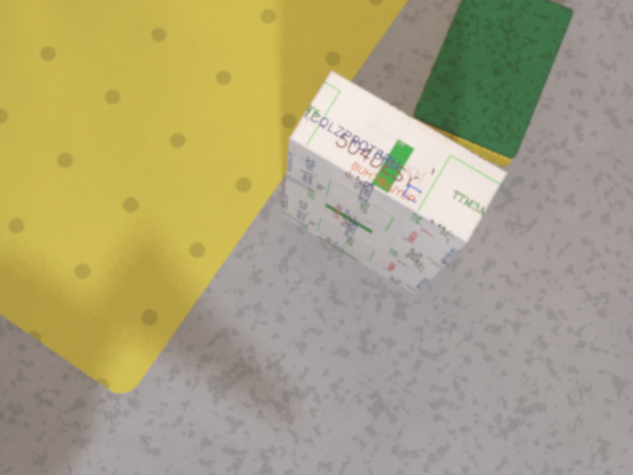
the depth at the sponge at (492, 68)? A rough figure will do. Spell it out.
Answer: six hundred seventy-six millimetres
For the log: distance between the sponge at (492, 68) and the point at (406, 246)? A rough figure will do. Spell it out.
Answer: one hundred fifty-seven millimetres
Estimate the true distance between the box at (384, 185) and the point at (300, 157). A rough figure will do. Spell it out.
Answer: forty-six millimetres
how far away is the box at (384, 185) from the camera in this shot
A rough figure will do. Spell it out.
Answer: five hundred seven millimetres
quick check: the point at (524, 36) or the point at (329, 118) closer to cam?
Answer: the point at (329, 118)
